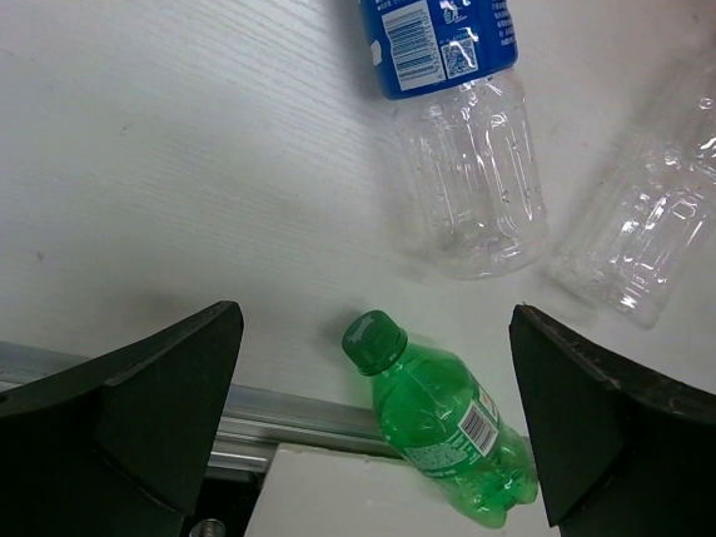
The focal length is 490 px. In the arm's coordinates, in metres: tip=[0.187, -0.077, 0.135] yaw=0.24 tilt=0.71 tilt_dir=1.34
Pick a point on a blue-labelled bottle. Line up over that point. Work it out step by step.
Blue-labelled bottle: at (434, 13)
Where the gripper would land: (298, 232)
Error right in the picture ≈ 0.050 m
Error up in the picture ≈ 0.100 m
Picture right, in the arm's axes = (cos(yaw), sin(yaw)) = (cos(0.24), sin(0.24)) = (0.971, 0.238)
Picture up, in the arm's axes = (-sin(yaw), cos(yaw)) = (-0.238, 0.971)
Move = error right × picture right + error up × picture up = 0.050 × (0.971, 0.238) + 0.100 × (-0.238, 0.971) = (0.025, 0.109) m
Goal = tip + move = (0.187, -0.077) + (0.025, 0.109) = (0.212, 0.032) m
Distance to move = √(0.025² + 0.109²) = 0.112 m
Lined up already (within 0.02 m)? 0.112 ≥ 0.02, so no
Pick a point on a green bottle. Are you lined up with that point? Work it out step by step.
Green bottle: at (438, 417)
Where the gripper would land: (298, 232)
Error right in the picture ≈ 0.058 m
Error up in the picture ≈ -0.091 m
Picture right, in the arm's axes = (cos(yaw), sin(yaw)) = (cos(0.24), sin(0.24)) = (0.971, 0.238)
Picture up, in the arm's axes = (-sin(yaw), cos(yaw)) = (-0.238, 0.971)
Move = error right × picture right + error up × picture up = 0.058 × (0.971, 0.238) + (-0.091) × (-0.238, 0.971) = (0.078, -0.075) m
Goal = tip + move = (0.187, -0.077) + (0.078, -0.075) = (0.265, -0.152) m
Distance to move = √(0.078² + (-0.075)²) = 0.108 m
Lined up (within 0.02 m)? 0.108 ≥ 0.02, so no
